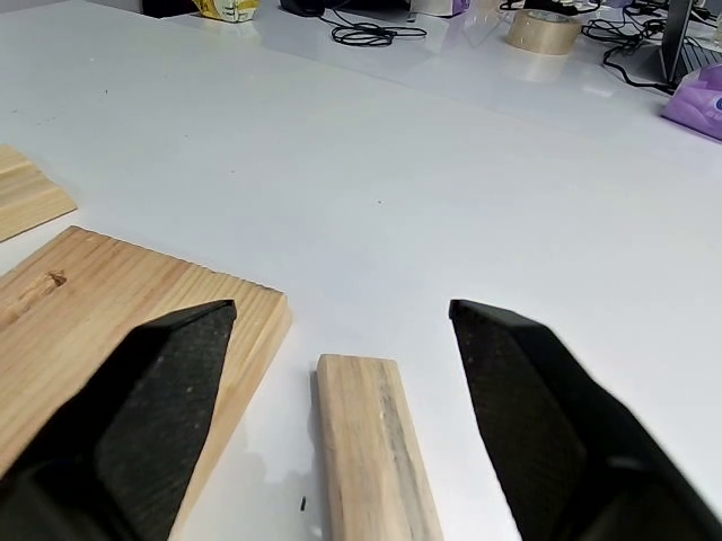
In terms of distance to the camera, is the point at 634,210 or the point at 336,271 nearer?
the point at 336,271

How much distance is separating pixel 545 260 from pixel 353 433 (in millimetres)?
179

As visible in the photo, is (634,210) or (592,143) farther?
(592,143)

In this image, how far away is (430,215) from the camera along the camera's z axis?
0.256 meters

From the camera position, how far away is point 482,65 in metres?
0.505

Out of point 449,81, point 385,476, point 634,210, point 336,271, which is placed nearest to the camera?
point 385,476

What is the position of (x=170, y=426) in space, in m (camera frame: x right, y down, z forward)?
(-0.036, 0.027, 0.069)

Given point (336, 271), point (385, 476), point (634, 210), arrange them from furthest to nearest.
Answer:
point (634, 210), point (336, 271), point (385, 476)

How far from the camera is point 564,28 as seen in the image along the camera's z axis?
0.552 metres

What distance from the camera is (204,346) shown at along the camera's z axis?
0.085 m

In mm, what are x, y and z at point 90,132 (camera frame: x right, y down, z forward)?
(-232, -140, 304)

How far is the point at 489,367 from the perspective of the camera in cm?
8.1

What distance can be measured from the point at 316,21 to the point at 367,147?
0.467 metres

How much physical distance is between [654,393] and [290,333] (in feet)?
0.608

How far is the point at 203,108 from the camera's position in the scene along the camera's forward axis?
34.9 cm

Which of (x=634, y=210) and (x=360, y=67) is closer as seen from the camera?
(x=634, y=210)

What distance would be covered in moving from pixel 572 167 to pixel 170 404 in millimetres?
372

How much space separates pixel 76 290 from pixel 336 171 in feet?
0.653

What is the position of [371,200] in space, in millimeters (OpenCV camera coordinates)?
(15, -69, 264)

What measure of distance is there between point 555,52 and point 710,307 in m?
0.556

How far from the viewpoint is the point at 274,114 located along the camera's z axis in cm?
35.2

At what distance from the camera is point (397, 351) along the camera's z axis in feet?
0.579

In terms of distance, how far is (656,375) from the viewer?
17.6 centimetres
